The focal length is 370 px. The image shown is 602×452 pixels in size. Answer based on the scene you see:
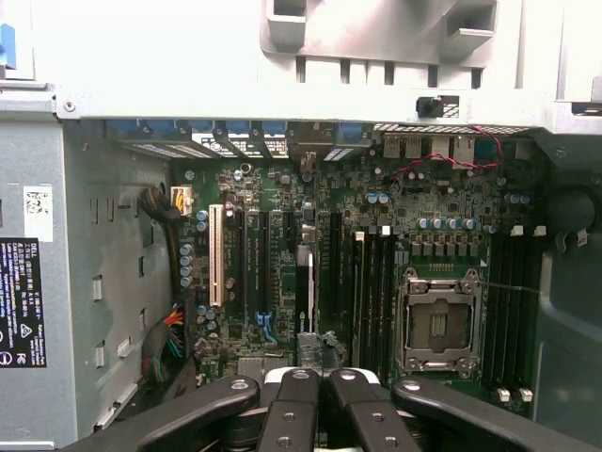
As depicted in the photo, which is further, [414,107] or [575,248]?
[575,248]

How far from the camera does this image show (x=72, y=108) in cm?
16.4

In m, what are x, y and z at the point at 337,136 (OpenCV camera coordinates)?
(0.021, -0.053, 0.208)

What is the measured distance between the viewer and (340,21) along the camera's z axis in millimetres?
321

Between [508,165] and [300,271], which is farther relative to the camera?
[508,165]

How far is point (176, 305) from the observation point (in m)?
0.302

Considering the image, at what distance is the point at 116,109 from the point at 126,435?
5.44 inches

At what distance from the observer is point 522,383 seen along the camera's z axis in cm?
33.4

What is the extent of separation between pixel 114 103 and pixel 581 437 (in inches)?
15.34

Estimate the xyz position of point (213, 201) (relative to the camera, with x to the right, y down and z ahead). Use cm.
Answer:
(-7.5, -2.4, 31.9)

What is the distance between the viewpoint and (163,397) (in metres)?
0.242

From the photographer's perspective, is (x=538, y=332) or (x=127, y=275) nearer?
(x=127, y=275)

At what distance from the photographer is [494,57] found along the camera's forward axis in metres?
0.331

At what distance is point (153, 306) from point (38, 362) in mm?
109

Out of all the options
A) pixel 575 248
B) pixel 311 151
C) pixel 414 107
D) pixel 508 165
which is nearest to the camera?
pixel 414 107

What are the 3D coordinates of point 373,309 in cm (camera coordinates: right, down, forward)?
(6.5, 7.0, 32.7)

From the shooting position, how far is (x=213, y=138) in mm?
214

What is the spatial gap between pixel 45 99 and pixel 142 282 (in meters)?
0.140

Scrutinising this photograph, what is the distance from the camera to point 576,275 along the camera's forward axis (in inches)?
11.55

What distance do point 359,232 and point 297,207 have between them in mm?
58

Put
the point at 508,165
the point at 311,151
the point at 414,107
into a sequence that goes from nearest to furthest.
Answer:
the point at 414,107, the point at 311,151, the point at 508,165

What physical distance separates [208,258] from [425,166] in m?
0.204

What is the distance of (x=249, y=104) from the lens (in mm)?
166
